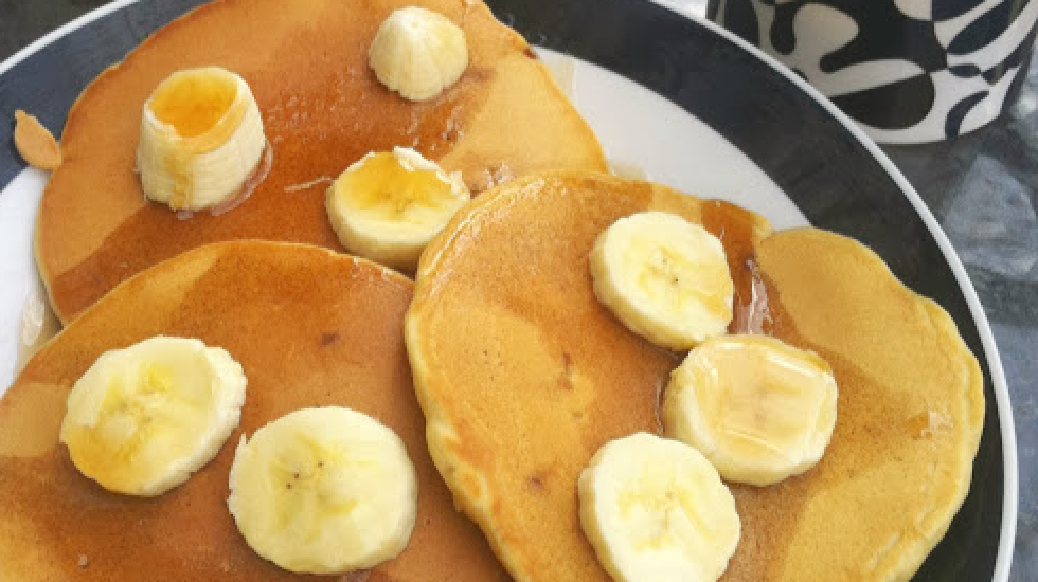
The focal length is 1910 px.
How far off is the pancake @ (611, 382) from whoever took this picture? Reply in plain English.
That's 0.382m.
